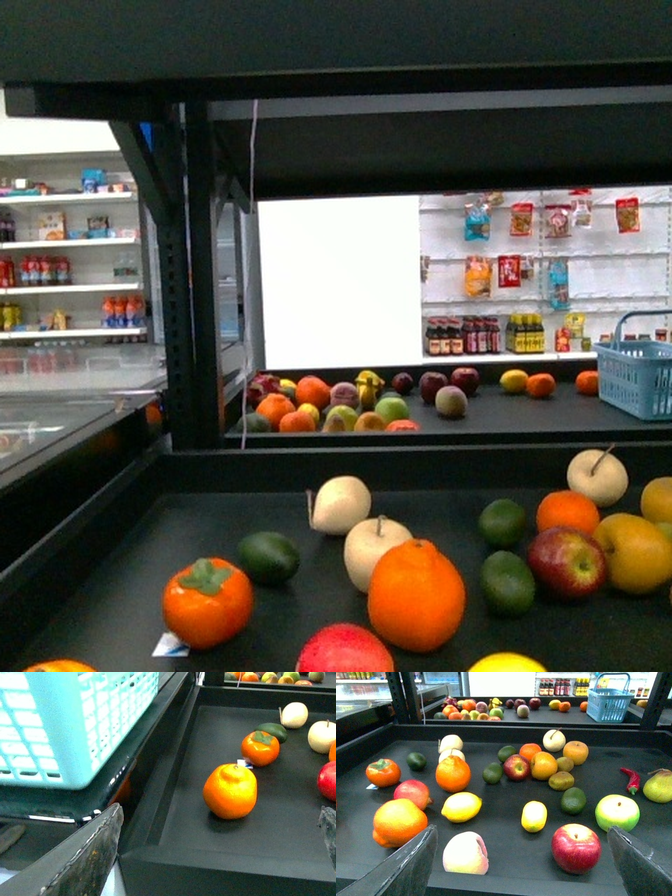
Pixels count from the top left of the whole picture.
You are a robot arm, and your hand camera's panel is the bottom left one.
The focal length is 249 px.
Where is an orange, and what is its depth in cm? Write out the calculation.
Location: (230, 790)
Edges: (230, 763), (230, 819)
Span in pixels = 819 - 763 = 56 px
Real span ≈ 9.8 cm
Distance from the camera = focal length · real span / span in pixels = 249 · 9.8 / 56 = 43.6 cm
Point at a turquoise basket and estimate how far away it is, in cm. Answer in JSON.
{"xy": [75, 691], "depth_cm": 19.1}
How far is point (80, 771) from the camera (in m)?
0.223
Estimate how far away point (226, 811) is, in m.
0.423
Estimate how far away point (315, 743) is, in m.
0.664
